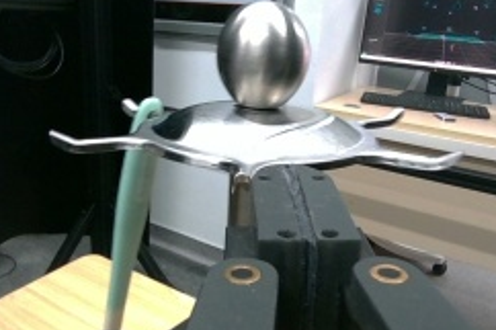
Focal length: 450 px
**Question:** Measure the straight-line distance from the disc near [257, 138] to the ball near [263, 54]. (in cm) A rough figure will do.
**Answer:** I'd say 3 cm.

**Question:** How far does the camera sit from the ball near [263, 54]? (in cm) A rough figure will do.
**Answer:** The camera is 15 cm from the ball near [263, 54].

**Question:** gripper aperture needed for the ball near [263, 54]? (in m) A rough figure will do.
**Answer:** Around 0.03 m, I'd say.

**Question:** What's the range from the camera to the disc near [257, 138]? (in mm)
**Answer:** That's 142 mm.

